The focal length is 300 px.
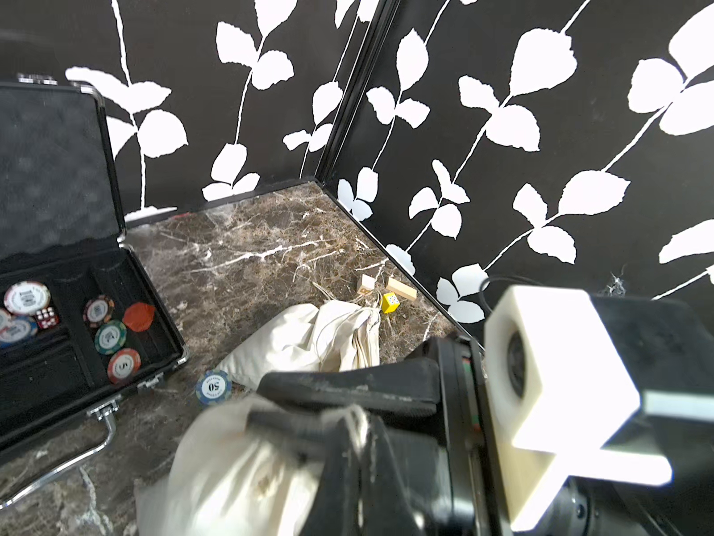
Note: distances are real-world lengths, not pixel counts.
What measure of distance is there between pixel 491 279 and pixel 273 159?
1.927 feet

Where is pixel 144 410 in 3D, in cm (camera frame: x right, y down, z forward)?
(-26.5, 16.6, 38.2)

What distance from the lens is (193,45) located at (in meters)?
0.433

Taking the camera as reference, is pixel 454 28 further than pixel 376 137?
No

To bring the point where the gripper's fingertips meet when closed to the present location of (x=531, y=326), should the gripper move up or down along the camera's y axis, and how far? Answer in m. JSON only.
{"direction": "up", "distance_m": 0.034}

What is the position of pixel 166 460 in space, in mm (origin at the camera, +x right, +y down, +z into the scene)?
(-224, 213, 362)

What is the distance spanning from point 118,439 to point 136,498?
65 mm

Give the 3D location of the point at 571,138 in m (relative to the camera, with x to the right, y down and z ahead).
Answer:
(0.385, -0.217, 0.526)

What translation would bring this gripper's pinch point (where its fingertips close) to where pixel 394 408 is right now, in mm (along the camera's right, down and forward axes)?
(15, 9, 34)

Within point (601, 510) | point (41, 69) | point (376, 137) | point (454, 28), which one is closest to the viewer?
point (601, 510)

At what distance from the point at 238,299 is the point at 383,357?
28.3cm

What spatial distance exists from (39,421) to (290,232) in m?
0.461

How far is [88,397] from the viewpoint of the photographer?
1.098 ft

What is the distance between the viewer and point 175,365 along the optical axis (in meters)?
0.396

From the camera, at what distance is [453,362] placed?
0.144 metres

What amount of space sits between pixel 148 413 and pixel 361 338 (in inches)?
11.25

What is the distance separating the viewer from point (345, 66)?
0.681 metres

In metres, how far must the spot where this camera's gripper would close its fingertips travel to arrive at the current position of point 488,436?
0.063

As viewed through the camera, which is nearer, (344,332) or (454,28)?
(344,332)

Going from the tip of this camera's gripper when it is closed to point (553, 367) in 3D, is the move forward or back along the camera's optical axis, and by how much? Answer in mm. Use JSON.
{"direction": "back", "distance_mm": 27}

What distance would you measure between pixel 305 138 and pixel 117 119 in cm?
40.4

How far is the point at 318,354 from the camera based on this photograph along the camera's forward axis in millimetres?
423

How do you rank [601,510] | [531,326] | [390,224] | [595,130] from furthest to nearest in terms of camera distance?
[390,224] → [595,130] → [601,510] → [531,326]

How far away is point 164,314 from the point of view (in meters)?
0.429

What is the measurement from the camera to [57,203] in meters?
0.383

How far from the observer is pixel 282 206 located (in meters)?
0.723

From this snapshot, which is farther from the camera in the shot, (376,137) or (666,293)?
(376,137)
